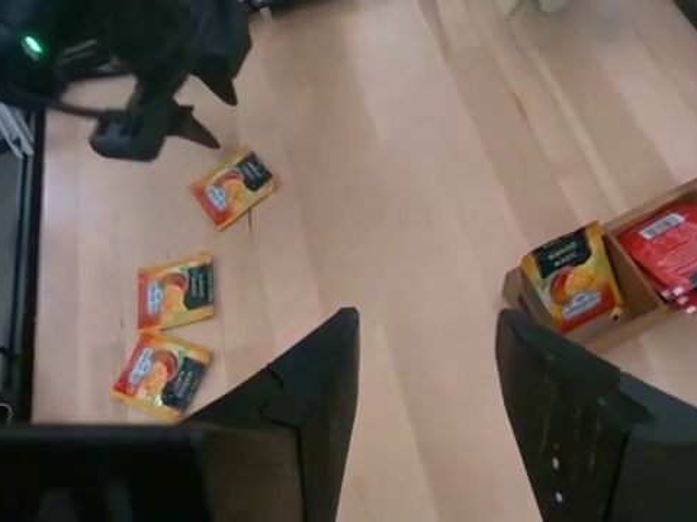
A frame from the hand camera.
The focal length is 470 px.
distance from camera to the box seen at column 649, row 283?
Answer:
approx. 319 millimeters
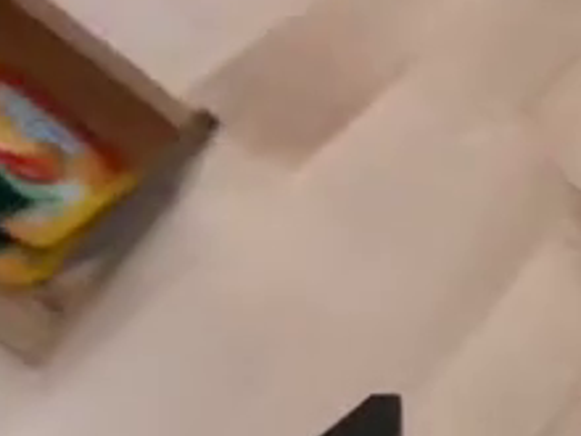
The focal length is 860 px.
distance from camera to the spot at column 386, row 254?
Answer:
approx. 328 millimeters
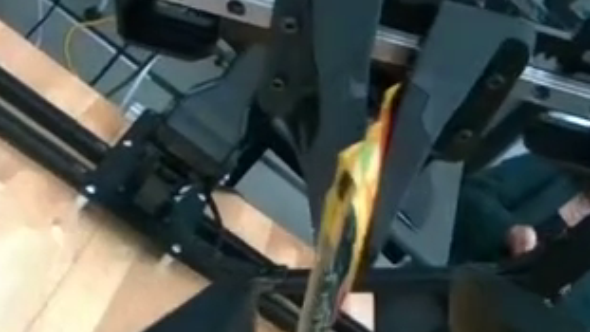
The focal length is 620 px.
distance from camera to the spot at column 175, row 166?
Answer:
approx. 631 millimeters
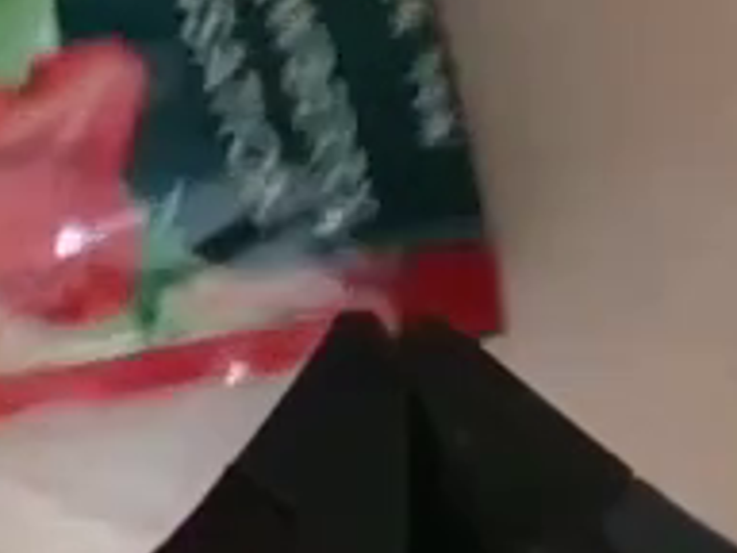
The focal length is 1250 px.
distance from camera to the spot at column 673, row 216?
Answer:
approx. 111 millimeters
